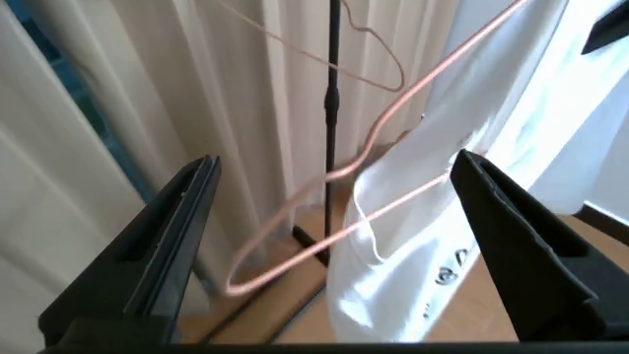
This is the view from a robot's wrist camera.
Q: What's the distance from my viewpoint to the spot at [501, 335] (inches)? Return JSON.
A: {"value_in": 44.6}
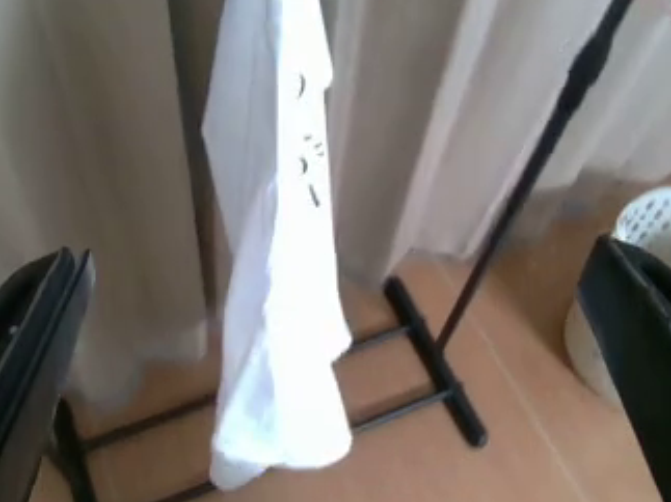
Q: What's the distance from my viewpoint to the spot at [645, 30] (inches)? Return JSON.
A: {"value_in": 46.7}
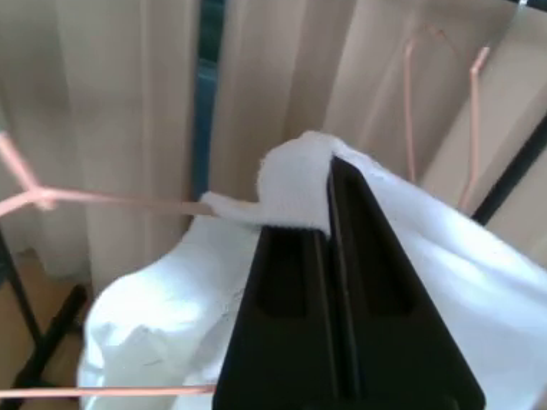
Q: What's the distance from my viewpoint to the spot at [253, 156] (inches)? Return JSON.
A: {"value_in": 34.2}
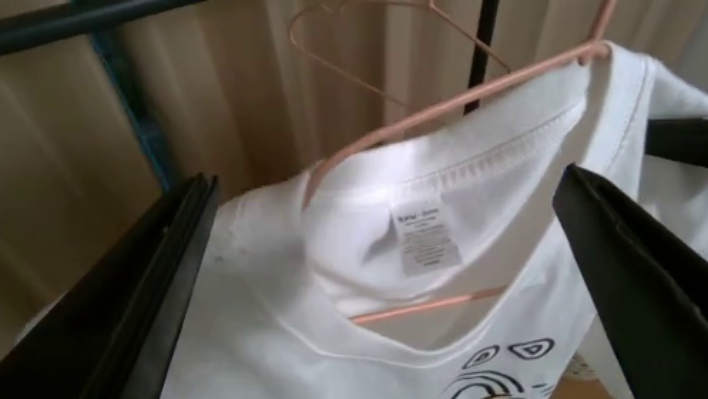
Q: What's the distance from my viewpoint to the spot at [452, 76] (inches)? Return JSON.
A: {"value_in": 37.4}
